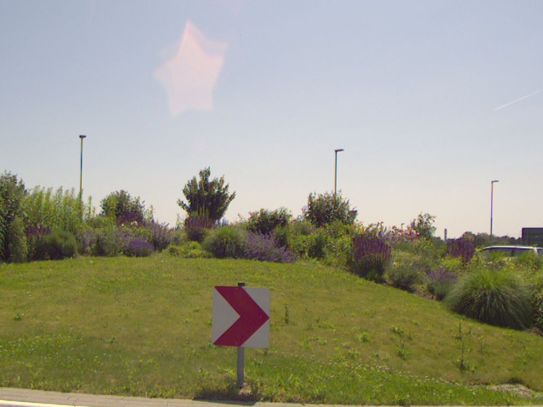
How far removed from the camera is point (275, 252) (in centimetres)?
1310

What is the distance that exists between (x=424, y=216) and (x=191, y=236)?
53217mm

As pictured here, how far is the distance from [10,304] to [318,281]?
5.09 metres

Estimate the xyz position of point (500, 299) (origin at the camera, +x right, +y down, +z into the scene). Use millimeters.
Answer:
(3280, 1367, 9296)

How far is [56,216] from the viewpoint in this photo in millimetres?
13604

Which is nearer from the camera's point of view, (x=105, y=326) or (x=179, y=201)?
(x=105, y=326)

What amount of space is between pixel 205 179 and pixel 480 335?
37859 mm

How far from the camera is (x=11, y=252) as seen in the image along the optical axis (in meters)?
11.1

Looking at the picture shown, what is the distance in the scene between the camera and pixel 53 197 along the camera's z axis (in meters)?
14.6

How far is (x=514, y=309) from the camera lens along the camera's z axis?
924cm

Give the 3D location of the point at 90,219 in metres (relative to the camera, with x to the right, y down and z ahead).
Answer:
(-4.97, 0.39, 15.89)

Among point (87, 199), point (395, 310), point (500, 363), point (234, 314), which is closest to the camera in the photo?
point (234, 314)

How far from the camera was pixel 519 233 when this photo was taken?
263 ft

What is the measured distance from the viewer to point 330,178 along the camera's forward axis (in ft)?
142

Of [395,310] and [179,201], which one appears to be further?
[179,201]

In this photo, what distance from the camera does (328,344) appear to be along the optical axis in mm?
6929

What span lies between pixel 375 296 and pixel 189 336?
12.8ft

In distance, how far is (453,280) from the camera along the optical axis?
32.1 ft

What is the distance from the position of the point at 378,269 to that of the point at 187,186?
3400 centimetres

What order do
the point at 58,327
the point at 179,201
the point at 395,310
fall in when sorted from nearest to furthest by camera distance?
the point at 58,327, the point at 395,310, the point at 179,201

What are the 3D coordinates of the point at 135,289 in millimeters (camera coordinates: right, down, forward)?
(-2049, 1249, 8786)

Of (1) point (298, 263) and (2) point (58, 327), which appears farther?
(1) point (298, 263)

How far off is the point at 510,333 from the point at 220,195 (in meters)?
37.0
